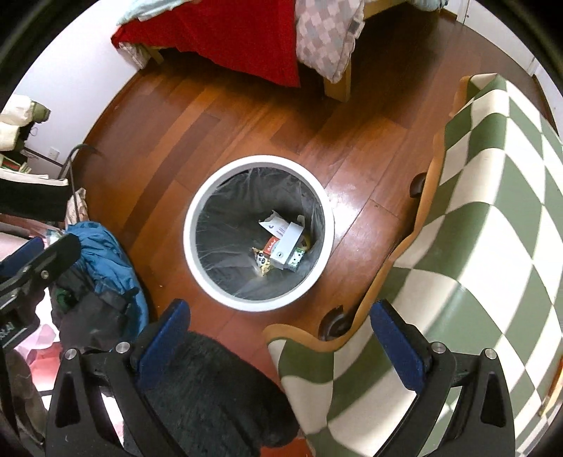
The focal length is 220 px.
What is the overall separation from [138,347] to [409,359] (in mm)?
103

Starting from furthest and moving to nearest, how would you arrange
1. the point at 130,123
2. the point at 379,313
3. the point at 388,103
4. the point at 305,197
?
the point at 130,123, the point at 388,103, the point at 305,197, the point at 379,313

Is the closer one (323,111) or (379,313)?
(379,313)

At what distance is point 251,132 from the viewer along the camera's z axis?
68.6 cm

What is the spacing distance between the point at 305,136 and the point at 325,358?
62.1 centimetres

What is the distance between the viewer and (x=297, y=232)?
49.0 centimetres

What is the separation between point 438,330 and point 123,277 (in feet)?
2.54

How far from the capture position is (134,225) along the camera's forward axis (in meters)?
0.74

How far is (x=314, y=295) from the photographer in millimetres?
563

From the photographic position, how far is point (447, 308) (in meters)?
0.12

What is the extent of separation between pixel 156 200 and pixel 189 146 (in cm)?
24.5

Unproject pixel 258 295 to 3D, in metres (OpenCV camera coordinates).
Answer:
(-0.036, 0.094, 0.357)

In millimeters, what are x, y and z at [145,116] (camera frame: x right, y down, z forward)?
(-722, -660, 862)

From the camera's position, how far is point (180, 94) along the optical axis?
0.83 meters

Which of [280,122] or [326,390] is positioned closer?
[326,390]

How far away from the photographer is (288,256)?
464 mm

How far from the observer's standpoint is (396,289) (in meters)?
0.21
